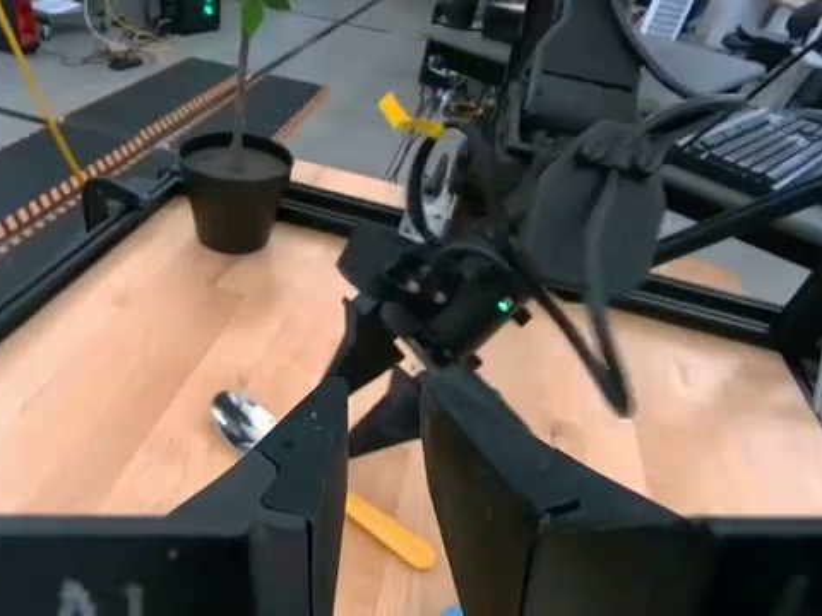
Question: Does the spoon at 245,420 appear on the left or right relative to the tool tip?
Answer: Left.

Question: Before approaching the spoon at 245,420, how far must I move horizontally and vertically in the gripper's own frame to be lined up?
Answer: Left by 7.6 cm and down by 15.5 cm.

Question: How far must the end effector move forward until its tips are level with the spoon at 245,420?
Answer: ~25.6 cm.

